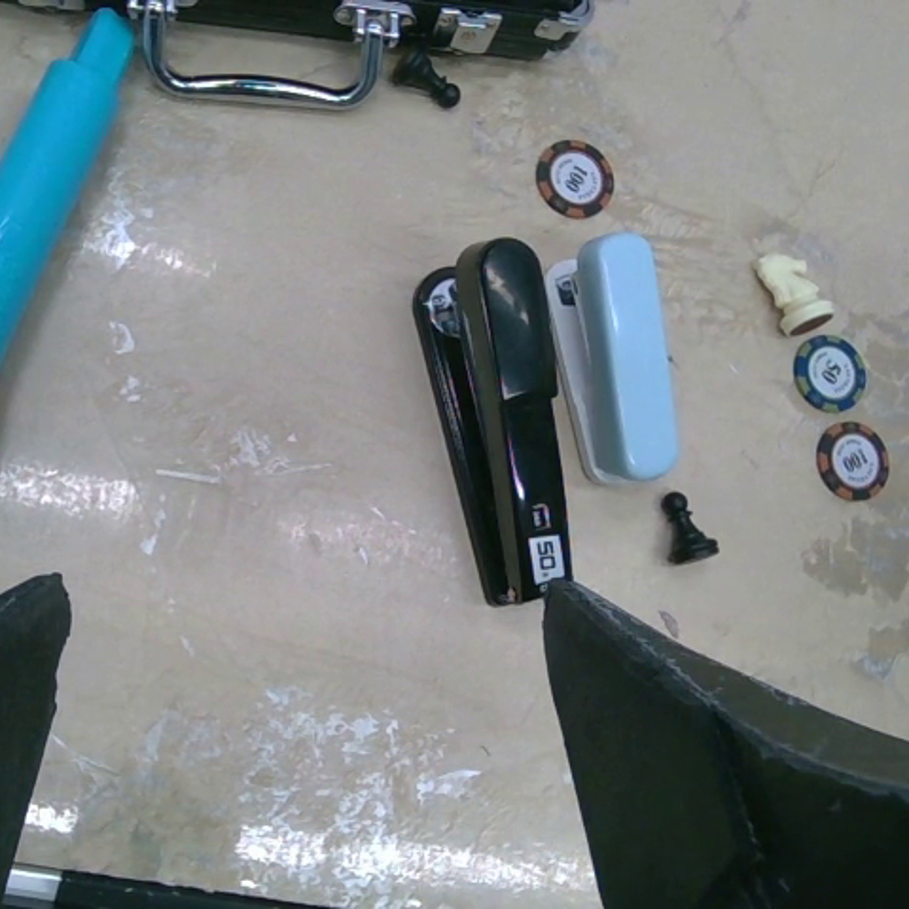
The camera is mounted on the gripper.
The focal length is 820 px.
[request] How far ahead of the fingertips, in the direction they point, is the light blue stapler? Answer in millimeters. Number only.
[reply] 173
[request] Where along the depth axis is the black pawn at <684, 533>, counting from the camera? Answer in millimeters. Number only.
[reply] 368
